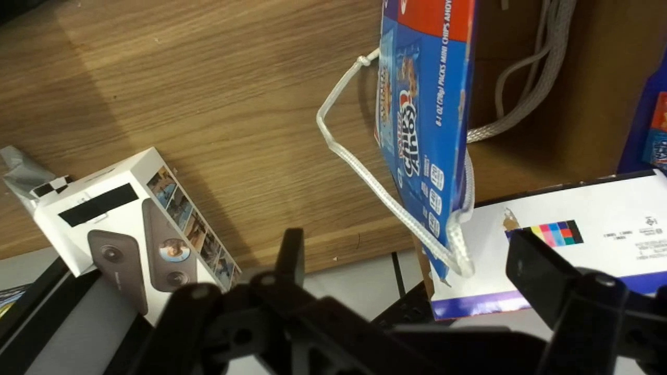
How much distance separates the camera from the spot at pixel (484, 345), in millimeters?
roughly 90 mm

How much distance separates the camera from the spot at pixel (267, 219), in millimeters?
roughly 463 mm

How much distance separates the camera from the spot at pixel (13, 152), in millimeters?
roughly 413 mm

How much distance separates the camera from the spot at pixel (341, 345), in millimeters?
roughly 81 mm

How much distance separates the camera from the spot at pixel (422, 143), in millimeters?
roughly 199 mm

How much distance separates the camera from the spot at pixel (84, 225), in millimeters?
roughly 397 mm

